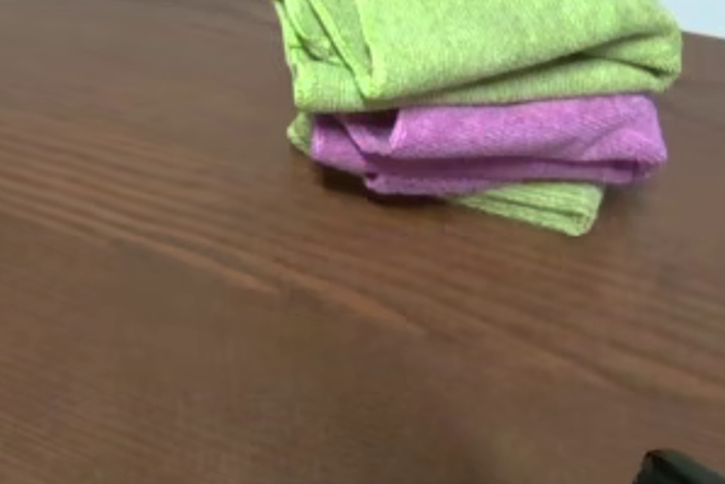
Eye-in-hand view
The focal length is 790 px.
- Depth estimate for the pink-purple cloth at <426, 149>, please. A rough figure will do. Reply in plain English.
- The camera is separated from the pink-purple cloth at <426, 149> by 32cm.
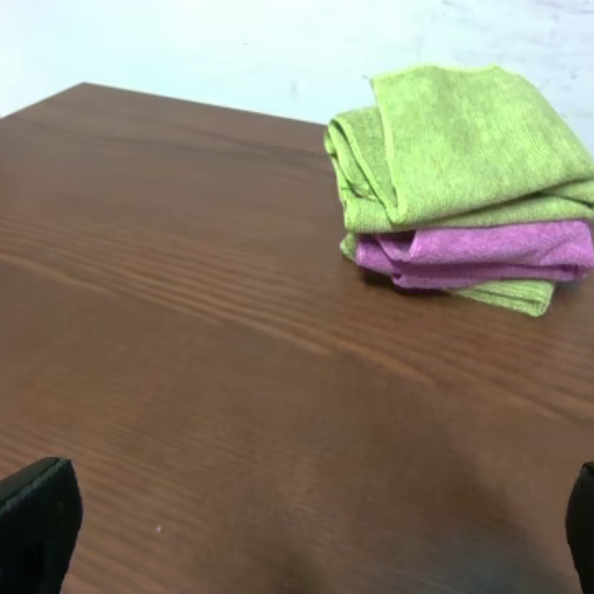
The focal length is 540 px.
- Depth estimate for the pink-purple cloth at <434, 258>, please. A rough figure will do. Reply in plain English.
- The camera is separated from the pink-purple cloth at <434, 258> by 32cm.
